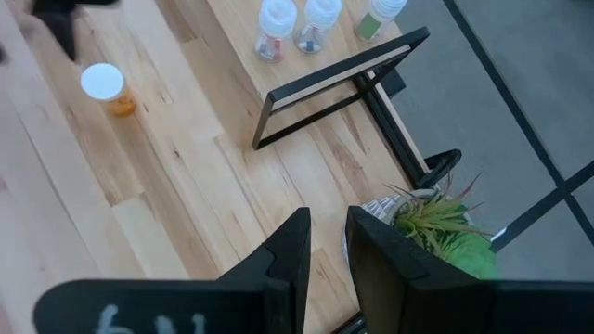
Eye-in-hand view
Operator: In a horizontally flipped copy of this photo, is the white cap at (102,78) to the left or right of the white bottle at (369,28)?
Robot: Right
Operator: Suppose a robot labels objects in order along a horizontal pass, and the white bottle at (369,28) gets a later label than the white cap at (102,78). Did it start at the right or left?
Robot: Left
